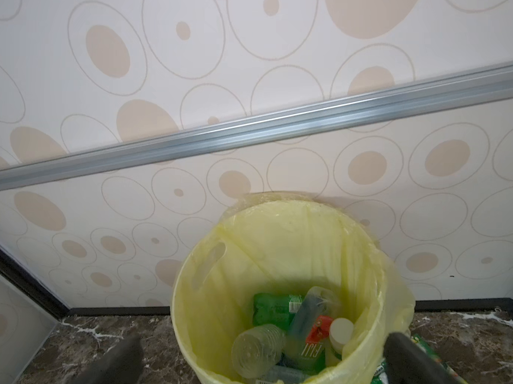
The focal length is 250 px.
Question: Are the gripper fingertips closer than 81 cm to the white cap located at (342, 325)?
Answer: yes

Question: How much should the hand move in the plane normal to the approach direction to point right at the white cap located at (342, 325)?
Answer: right by 12.2 cm and down by 23.4 cm

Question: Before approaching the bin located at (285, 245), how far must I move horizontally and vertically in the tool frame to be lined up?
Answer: right by 4.4 cm and down by 18.0 cm

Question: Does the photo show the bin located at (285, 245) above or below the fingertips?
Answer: above

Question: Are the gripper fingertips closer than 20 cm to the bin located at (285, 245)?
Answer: no

